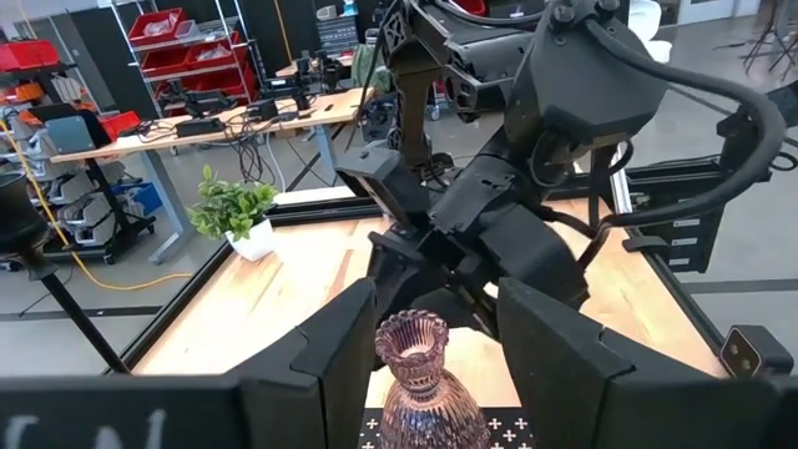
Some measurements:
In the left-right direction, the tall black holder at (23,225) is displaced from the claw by 17 centimeters to the left.
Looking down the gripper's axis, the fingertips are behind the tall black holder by 6 centimeters.
